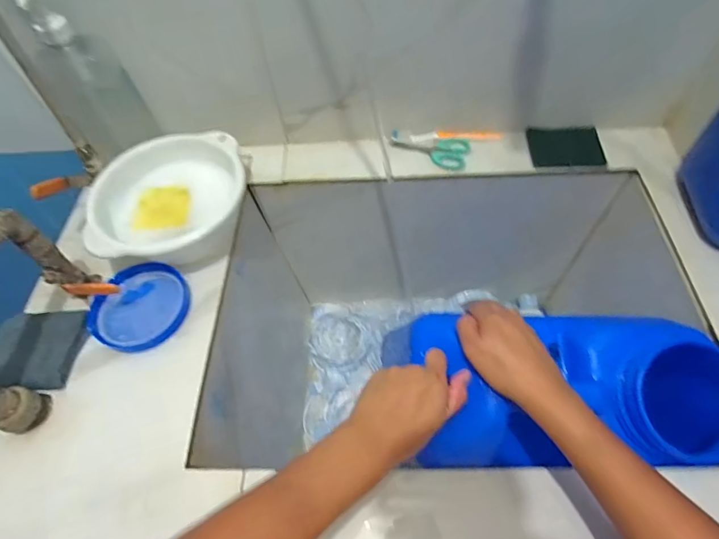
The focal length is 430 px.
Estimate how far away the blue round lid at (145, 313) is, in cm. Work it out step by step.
Edges: (90, 307), (190, 307)
Actual size across the view ≈ 12.9 cm
Size in pixels = 190 − 90 = 100 px
Distance from the camera = focal length × actual size / size in pixels = 430 × 12.9 / 100 = 55.5 cm
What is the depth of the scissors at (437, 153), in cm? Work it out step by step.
Edges: (390, 143), (471, 147)
Actual size across the view ≈ 12.4 cm
Size in pixels = √((471 − 390)² + (147 − 143)²) = 81 px
Distance from the camera = focal length × actual size / size in pixels = 430 × 12.4 / 81 = 65.8 cm
